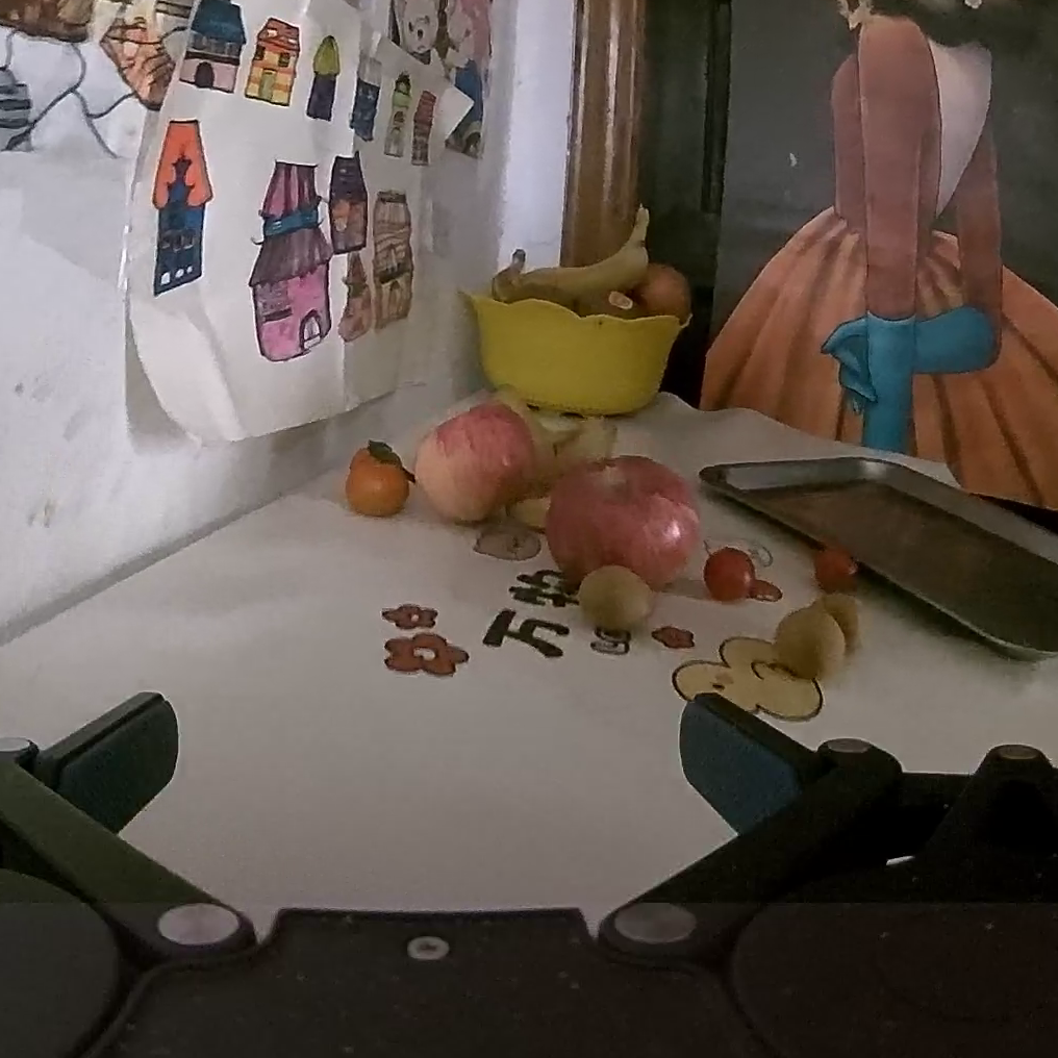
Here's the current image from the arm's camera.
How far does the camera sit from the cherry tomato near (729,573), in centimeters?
34.4 cm
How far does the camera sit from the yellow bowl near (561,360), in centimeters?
65.7 cm
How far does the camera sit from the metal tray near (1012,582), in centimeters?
37.0 cm
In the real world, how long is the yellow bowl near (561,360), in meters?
0.171 m
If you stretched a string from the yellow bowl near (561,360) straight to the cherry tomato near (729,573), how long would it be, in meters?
0.352 m
